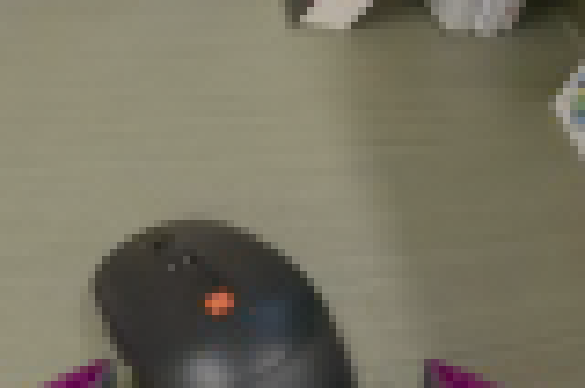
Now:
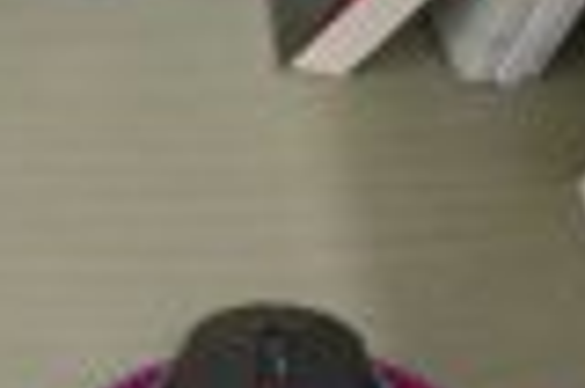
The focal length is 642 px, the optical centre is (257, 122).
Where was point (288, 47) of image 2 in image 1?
[297, 8]
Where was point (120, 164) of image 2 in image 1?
[163, 95]
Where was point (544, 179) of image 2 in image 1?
[521, 101]
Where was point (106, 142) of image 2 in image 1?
[149, 81]
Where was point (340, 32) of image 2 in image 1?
out of view
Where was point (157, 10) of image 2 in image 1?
out of view
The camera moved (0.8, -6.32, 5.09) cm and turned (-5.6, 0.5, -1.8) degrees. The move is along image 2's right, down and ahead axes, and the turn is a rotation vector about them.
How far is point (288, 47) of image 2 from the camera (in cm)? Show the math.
Match in image 1: (297, 8)
Lens distortion: small
Corrected for the turn = (297, 8) rotated by (5.6, -0.5, 1.8) degrees = (297, -57)
Shift in y = -57 - 47 = -104 px
Pixels from centre = -57 - 122 = -179 px
Depth = (focal length * move down - pixels from centre * move ahead) / shift = (642 * (-6.32) - (-179) * 5.09) / (-104) = (-4057.44 - (-911.11)) / (-104) = -3146.33 / (-104) = 30.3 cm
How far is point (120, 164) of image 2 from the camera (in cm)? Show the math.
Match in image 1: (163, 95)
Lens distortion: small
Corrected for the turn = (163, 95) rotated by (5.6, -0.5, 1.8) degrees = (158, 29)
Shift in y = 29 - 164 = -135 px
Pixels from centre = 29 - 122 = -93 px
Depth = (focal length * move down - pixels from centre * move ahead) / shift = (642 * (-6.32) - (-93) * 5.09) / (-135) = (-4057.44 - (-473.37)) / (-135) = -3584.07 / (-135) = 26.5 cm
